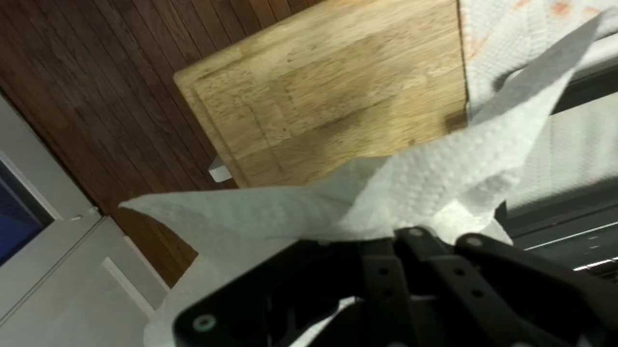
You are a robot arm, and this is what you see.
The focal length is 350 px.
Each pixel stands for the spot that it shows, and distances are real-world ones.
Query: Distance between point [365, 151] and point [155, 36] please
No need to be exact. Tell me briefly.
Result: Just about 111 centimetres.
Query: Depth to point [178, 21], please. No need to be exact. Tell me briefly.
Result: 120 centimetres from the camera.
Query: Depth estimate for point [349, 73], please. No need to be exact. Tell me briefly.
Result: Roughly 36 centimetres from the viewpoint.
Query: Tell me the distance between the camera and point [55, 44]. No need to be exact. Tell me briefly.
Result: Estimated at 123 centimetres.
Query: What depth would a depth sensor at the camera report for point [524, 264]? No need to be exact. Tell me briefly.
Result: Somewhere near 11 centimetres.
